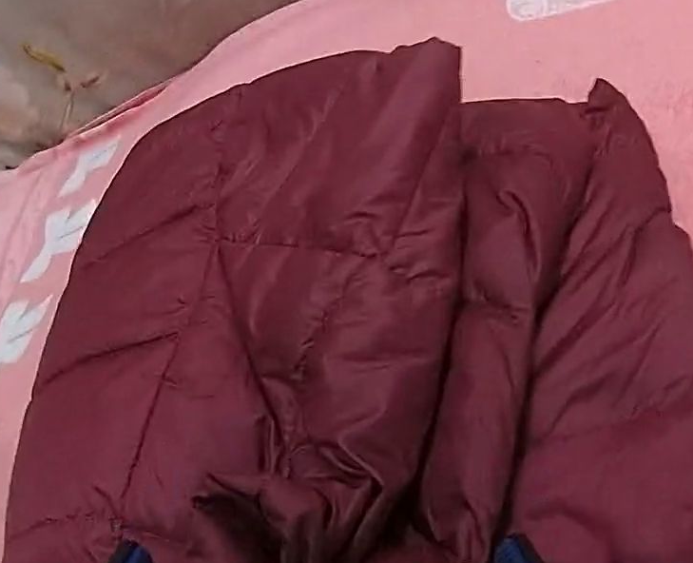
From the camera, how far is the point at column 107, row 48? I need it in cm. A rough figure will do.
Around 68 centimetres.
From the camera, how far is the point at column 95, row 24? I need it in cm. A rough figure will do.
Around 65 centimetres.
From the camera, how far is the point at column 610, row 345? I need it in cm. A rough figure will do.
Around 17 centimetres.
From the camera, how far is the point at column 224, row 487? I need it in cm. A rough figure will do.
Around 14 centimetres.
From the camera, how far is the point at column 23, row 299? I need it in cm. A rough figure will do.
Around 56 centimetres.
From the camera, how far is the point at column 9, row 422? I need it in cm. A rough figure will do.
Around 40 centimetres.
